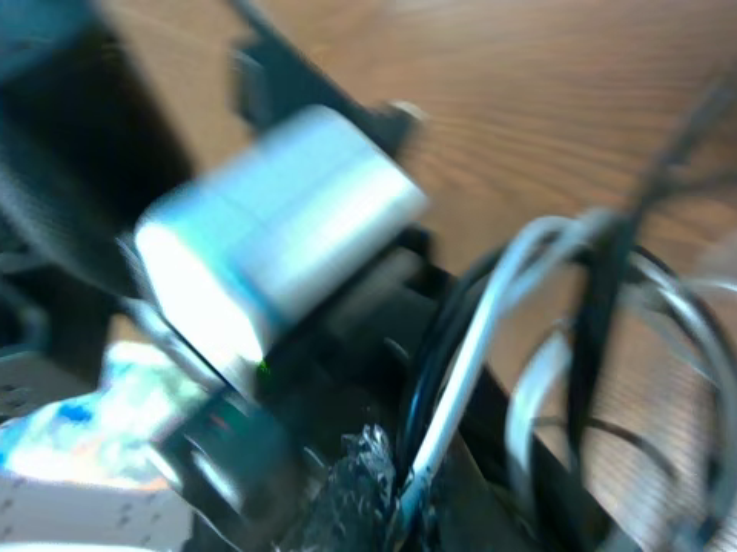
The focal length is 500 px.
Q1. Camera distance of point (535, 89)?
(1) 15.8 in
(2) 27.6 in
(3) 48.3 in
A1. (1)

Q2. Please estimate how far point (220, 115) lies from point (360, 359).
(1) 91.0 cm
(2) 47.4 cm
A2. (1)

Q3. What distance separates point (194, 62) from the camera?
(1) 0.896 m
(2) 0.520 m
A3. (1)

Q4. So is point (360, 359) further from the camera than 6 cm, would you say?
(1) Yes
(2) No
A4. (1)

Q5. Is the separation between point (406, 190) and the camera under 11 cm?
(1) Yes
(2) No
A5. (1)

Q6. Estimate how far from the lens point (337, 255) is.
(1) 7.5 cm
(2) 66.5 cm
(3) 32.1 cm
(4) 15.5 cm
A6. (1)

